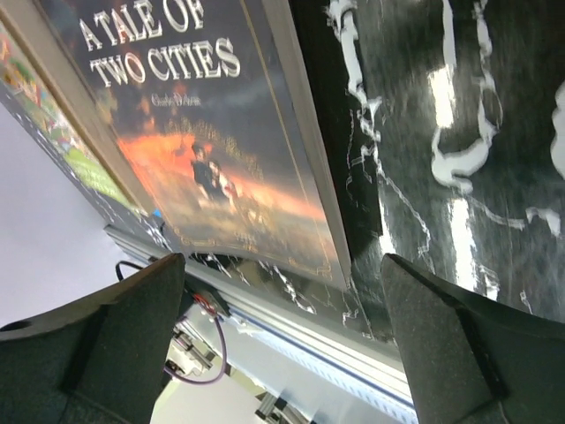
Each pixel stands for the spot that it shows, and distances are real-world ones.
> Find the distance between the spot at (249, 236) and the spot at (192, 315).
666mm
> Find the distance between the spot at (335, 174) and the spot at (282, 62).
70mm
> Find the distance between the spot at (72, 329) and the spot at (510, 231).
151mm
> Looking at this photo, would you say the spot at (249, 236) is nearer to the camera than the spot at (335, 174)? (Y/N)
N
> So how far away from us is the spot at (510, 231) in this picture?
138mm
> Give me the depth of the spot at (282, 62).
123mm
> Is the spot at (112, 44) at less than 400mm from the camera? (Y/N)
Y
> Tell me how much more distant the spot at (192, 315) is than the spot at (72, 329).
749mm
